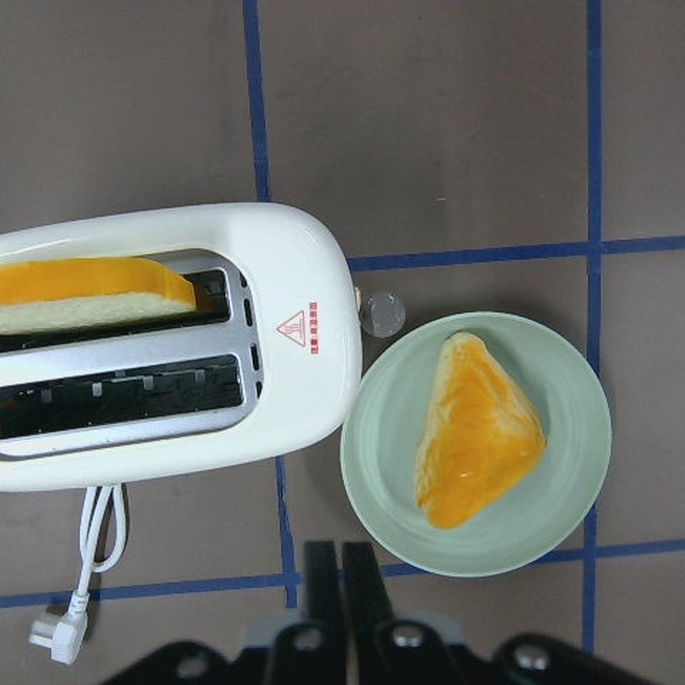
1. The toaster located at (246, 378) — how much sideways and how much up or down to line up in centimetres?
Left: 3 cm, up: 2 cm.
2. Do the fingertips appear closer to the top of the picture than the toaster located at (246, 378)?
No.
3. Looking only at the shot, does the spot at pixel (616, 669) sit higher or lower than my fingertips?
Lower.
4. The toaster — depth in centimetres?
Approximately 33 cm.
